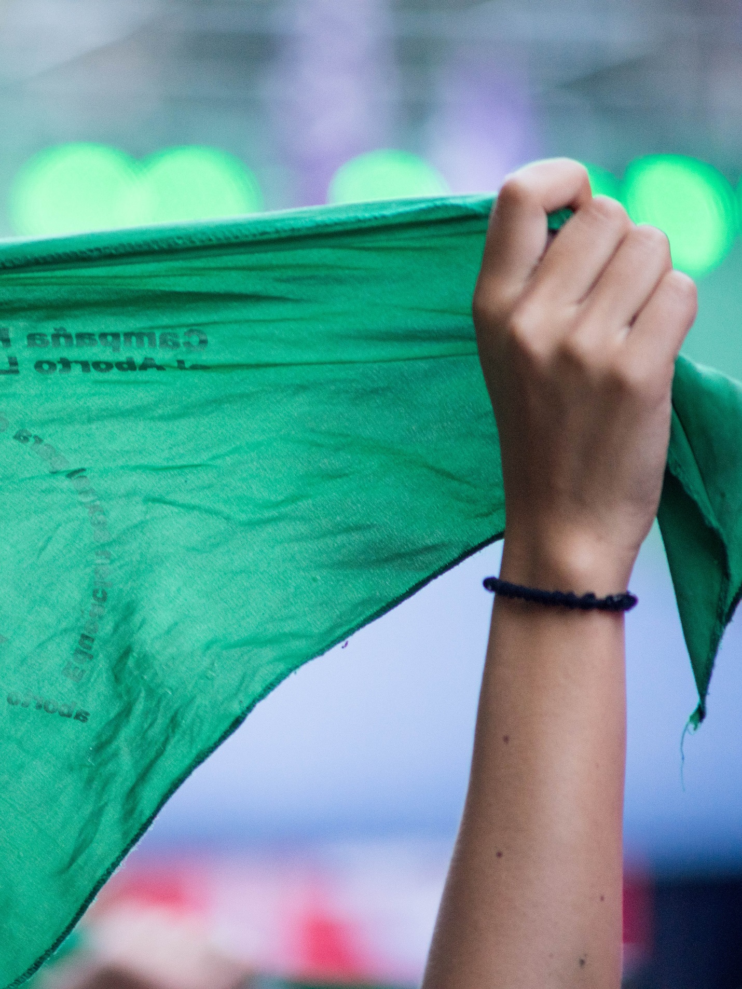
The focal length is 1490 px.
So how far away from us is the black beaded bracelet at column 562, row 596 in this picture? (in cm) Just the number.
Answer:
61.6
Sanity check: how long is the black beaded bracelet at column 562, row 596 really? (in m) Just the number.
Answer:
0.062
